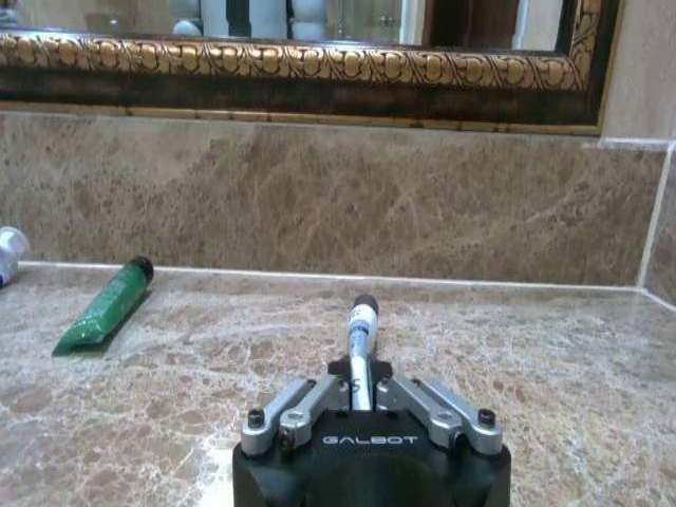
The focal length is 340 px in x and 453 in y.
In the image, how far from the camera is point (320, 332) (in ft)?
0.942

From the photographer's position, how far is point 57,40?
330mm

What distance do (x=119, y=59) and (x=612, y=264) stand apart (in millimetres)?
540

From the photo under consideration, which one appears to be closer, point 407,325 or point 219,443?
point 219,443

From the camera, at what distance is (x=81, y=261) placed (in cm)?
38.3

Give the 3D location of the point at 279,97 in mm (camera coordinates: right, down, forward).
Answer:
(-62, -123, 344)

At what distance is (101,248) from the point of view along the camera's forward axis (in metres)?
0.380

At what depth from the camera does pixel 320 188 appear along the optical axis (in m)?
0.365

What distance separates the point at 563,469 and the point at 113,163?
1.422 ft

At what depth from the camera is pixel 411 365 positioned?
25.3 centimetres

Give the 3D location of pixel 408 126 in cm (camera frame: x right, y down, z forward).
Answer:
(6.8, -10.3, 35.2)

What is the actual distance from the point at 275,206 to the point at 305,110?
82 mm

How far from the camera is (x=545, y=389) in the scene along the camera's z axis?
0.234 m

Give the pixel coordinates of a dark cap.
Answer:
(365, 301)

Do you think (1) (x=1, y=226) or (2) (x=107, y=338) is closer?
(2) (x=107, y=338)

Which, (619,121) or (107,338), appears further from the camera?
(619,121)

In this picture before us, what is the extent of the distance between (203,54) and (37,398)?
0.817ft

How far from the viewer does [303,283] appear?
14.43 inches
